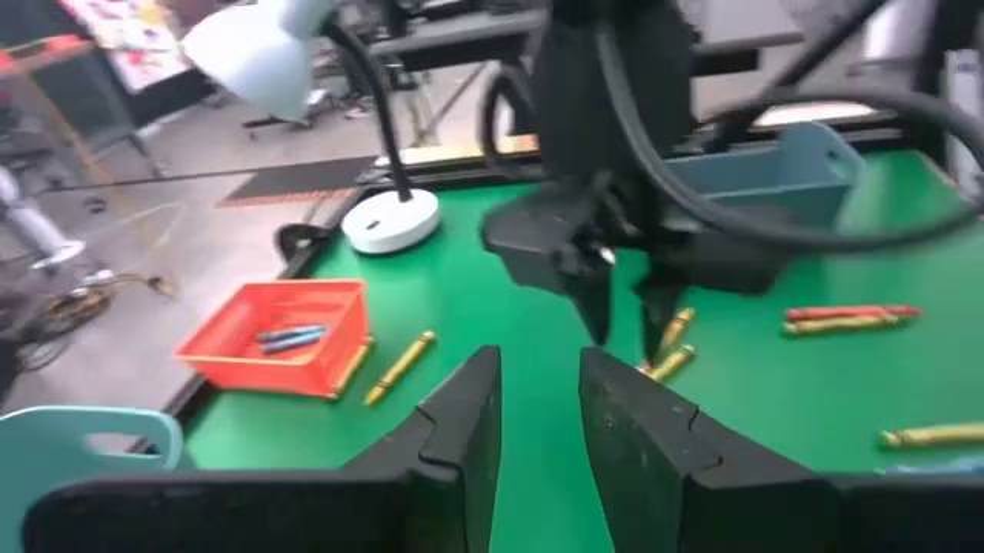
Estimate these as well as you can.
**To slide the teal bin @ x=49, y=455 away from the centre of the photo, which side of it should you push on, left or right?**
Right.

**In a selfie-style mirrored version of this photo, is the teal bin @ x=49, y=455 on the left side?**
No.

